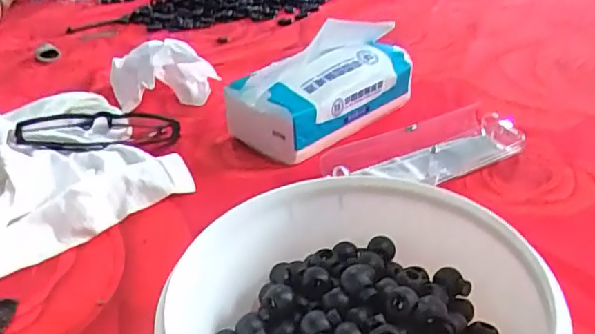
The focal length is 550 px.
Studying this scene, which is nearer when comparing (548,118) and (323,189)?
(323,189)

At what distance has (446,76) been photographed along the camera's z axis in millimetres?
563

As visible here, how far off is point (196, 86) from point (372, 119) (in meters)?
0.205

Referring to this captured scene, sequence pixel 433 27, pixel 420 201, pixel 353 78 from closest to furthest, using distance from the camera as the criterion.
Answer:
pixel 420 201
pixel 353 78
pixel 433 27

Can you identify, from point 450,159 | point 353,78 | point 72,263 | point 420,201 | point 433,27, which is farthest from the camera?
point 433,27

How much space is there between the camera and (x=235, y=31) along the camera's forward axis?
739mm

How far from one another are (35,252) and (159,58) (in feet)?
0.791

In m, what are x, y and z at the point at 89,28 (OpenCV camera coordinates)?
(-0.300, -0.200, 0.794)

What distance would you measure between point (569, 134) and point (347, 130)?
18.3cm

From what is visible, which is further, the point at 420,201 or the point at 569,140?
the point at 569,140

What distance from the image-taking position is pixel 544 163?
41.7 cm

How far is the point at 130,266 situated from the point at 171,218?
0.052m

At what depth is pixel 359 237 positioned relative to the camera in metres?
0.309

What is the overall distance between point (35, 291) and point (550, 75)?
1.663 feet

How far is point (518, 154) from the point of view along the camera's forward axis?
429mm

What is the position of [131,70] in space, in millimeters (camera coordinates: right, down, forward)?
(-183, -106, 605)

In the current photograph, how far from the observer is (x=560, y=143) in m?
0.441

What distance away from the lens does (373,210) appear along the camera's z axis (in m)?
0.300

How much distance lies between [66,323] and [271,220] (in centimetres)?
14.2

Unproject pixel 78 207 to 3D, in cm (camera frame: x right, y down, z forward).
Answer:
(-15.5, 2.9, 38.9)

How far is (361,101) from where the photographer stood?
1.542 ft

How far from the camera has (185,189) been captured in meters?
0.426

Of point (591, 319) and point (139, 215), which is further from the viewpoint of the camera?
point (139, 215)
